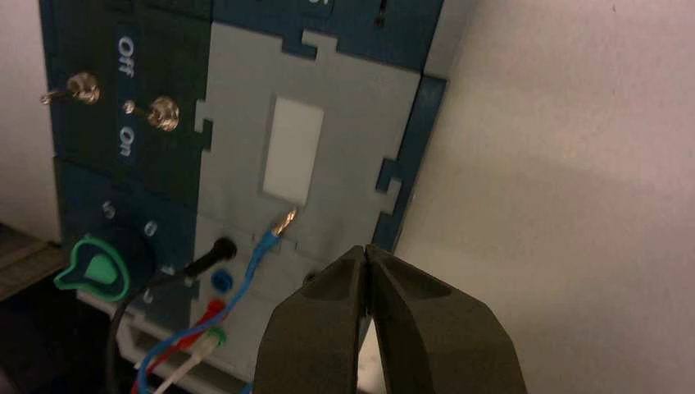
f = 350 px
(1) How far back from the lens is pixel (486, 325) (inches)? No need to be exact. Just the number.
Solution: 3
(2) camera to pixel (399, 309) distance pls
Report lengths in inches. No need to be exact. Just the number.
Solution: 4
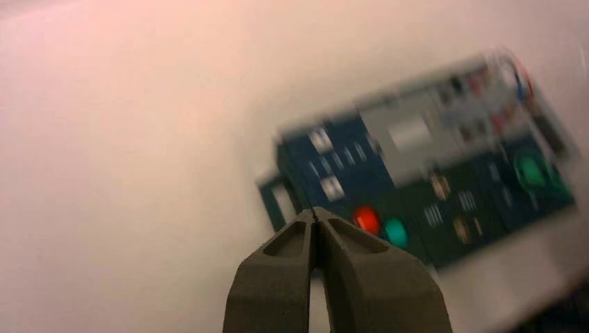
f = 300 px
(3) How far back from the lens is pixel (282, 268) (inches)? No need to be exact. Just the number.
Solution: 3
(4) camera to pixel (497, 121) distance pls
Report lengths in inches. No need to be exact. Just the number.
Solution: 15
